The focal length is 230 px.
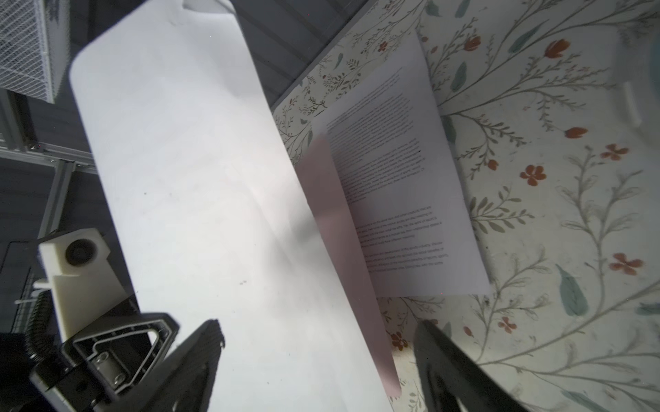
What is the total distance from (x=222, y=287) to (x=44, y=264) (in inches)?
6.14

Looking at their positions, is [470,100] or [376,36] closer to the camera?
[470,100]

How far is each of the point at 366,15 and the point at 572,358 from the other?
457 millimetres

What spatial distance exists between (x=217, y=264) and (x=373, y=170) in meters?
0.240

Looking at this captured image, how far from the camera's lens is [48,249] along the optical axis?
17.9 centimetres

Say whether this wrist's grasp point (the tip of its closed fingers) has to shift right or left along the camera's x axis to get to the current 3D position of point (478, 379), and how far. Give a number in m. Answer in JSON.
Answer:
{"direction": "right", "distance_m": 0.045}

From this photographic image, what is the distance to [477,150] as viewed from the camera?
23.5 cm

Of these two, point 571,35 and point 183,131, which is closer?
point 183,131

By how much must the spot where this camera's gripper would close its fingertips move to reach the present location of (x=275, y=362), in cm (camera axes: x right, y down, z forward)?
(-2.7, 5.0, 5.9)

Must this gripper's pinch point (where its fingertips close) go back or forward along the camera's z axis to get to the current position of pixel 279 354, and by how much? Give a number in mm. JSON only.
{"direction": "forward", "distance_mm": 58}

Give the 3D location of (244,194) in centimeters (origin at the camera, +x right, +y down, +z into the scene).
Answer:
(-4.3, -0.3, 13.4)

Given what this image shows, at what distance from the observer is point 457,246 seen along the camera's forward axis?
23.7 centimetres

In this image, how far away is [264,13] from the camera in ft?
1.333

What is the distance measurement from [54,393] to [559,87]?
455mm

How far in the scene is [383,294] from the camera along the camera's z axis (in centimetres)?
28.9

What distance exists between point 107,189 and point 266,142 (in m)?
0.123

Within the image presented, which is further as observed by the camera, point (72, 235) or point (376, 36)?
point (376, 36)

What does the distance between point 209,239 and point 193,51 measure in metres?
0.100

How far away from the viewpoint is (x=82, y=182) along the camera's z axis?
694 millimetres

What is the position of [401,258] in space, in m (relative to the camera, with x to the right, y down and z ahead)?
(0.100, 0.064, 0.278)

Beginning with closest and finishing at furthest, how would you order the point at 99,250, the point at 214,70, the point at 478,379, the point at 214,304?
1. the point at 478,379
2. the point at 214,70
3. the point at 214,304
4. the point at 99,250

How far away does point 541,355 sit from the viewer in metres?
0.184

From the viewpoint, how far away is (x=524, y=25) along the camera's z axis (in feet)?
0.724

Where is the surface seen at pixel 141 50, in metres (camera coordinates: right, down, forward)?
(-0.100, -0.080, 0.132)

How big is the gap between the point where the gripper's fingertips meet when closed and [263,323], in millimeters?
69

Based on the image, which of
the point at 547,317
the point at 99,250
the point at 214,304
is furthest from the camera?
the point at 99,250

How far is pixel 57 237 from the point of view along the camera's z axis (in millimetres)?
185
